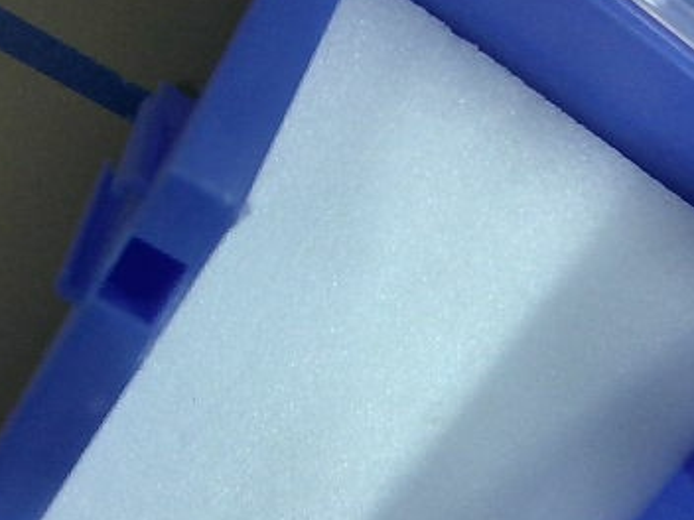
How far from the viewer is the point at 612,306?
0.288 m

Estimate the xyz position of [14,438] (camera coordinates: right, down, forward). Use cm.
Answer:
(-5.0, 2.7, 13.5)

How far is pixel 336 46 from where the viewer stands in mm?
251

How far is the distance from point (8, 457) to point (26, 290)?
0.449 feet

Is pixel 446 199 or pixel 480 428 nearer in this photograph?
pixel 446 199

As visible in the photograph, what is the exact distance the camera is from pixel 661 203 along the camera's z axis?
0.920 ft

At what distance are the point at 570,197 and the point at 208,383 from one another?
123 mm

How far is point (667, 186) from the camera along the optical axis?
0.278 metres

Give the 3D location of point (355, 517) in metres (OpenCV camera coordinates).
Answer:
(0.003, 0.085, 0.298)

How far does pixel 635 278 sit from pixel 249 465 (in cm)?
13.5

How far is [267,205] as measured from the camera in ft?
0.861

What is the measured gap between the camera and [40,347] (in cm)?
27.0

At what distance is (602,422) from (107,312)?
21.4cm

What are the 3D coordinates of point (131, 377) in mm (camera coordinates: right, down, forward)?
(-32, 17, 134)

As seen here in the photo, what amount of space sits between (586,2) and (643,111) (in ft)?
0.154

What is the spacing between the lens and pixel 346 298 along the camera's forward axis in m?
0.275

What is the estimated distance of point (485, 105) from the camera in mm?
263

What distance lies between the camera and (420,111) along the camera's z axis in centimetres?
26.0

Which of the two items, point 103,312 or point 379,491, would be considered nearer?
point 103,312

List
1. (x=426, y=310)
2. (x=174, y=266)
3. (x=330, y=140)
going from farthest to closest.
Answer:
(x=426, y=310), (x=330, y=140), (x=174, y=266)

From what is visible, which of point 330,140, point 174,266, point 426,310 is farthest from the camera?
point 426,310

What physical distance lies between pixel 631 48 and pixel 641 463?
15.7 centimetres
